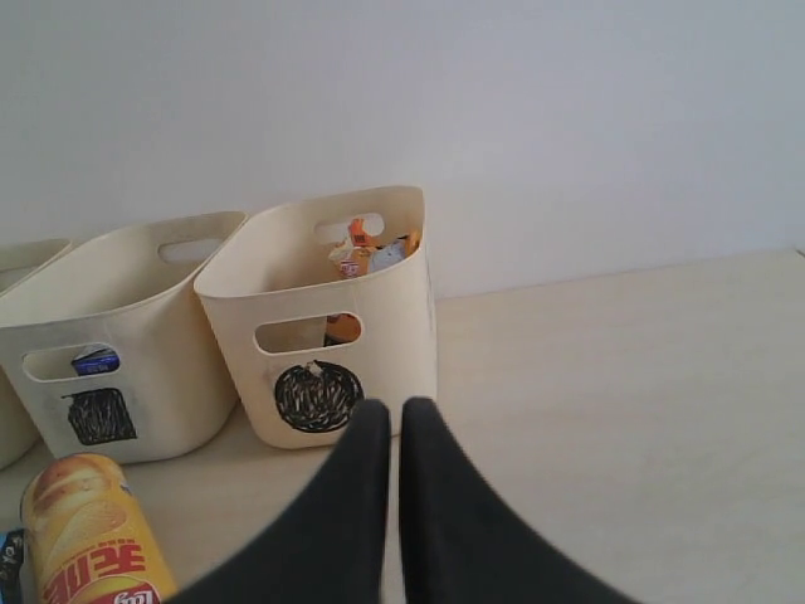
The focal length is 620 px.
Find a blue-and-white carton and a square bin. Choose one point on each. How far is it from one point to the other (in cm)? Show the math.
Blue-and-white carton: at (94, 363), depth ≈ 47.7 cm
Square bin: at (164, 365), depth ≈ 48.4 cm
Difference in the image plane ≈ 5.0 cm
Depth difference = 48.4 - 47.7 = 0.7 cm
Distance = √(difference in the image plane² + depth difference²) = √(5.0² + 0.7²) = 5.0 cm
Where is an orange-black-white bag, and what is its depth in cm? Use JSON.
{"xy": [365, 259], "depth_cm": 51.5}
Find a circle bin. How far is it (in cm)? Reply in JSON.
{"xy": [377, 315], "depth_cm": 44.1}
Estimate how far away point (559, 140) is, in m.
0.629
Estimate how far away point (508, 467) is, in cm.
43.9
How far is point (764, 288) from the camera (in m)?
0.607
